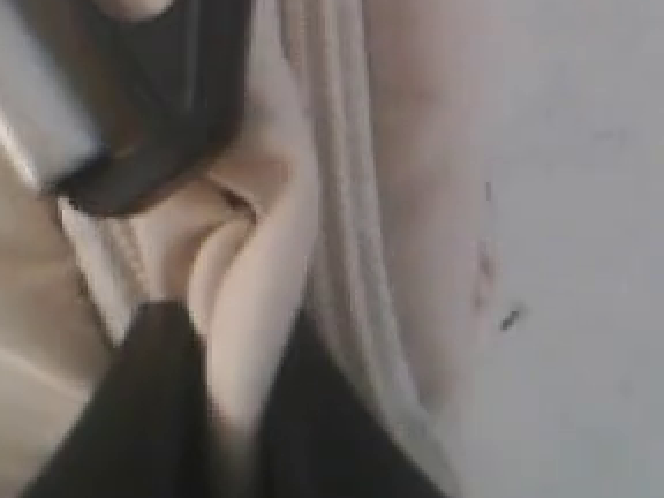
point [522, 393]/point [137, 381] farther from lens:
point [522, 393]
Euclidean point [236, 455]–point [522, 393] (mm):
195
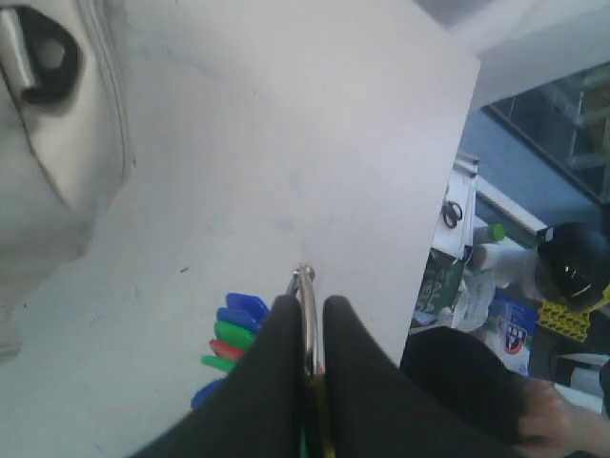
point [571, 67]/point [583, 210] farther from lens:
point [583, 210]
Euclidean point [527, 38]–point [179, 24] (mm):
474
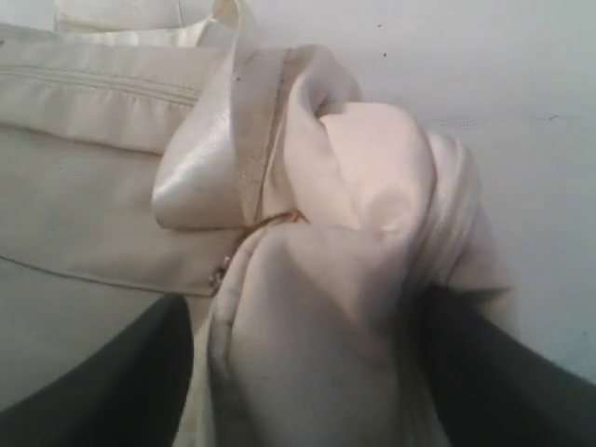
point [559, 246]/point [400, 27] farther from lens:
point [400, 27]
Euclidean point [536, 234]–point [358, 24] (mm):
174
